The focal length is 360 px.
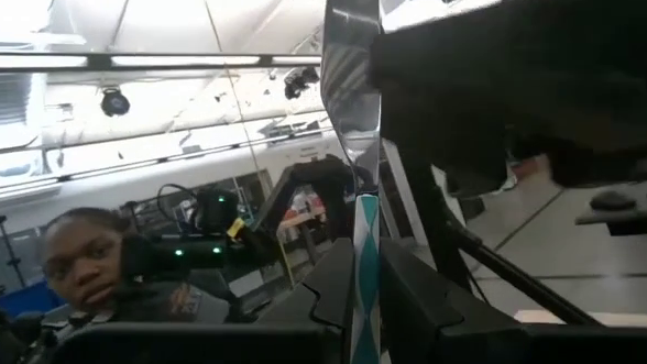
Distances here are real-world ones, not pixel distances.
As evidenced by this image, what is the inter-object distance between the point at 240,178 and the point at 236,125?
0.761m

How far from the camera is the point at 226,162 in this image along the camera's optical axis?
5.120 m

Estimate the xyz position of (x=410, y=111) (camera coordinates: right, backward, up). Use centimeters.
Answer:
(3.5, -14.1, 2.8)

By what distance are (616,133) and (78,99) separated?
4701 millimetres

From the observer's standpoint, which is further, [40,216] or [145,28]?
[40,216]

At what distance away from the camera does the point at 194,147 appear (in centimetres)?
503.1

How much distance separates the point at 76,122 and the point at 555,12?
5.023 m

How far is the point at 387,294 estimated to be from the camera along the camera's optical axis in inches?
3.40

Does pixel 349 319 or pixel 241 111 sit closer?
pixel 349 319

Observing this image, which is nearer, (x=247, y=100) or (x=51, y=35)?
(x=51, y=35)

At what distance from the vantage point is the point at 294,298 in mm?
68

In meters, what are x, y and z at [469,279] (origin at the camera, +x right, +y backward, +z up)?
(0.235, -0.567, -0.158)

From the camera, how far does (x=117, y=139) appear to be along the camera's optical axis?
4802 millimetres

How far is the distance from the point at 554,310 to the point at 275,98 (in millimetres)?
4982

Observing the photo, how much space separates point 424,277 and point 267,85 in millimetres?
5173

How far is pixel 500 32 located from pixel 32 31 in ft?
11.506

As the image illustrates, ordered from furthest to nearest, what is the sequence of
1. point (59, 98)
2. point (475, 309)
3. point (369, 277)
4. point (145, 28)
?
point (59, 98) → point (145, 28) → point (369, 277) → point (475, 309)

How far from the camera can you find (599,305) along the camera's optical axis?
2153 millimetres

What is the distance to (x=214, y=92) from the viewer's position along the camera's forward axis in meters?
4.838

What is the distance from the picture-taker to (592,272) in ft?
8.368

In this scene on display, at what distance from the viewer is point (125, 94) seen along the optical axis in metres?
4.078

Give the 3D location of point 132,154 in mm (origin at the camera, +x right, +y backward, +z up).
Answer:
(-2568, -4855, 368)

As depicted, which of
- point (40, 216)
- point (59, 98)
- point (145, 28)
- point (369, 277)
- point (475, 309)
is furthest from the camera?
point (40, 216)
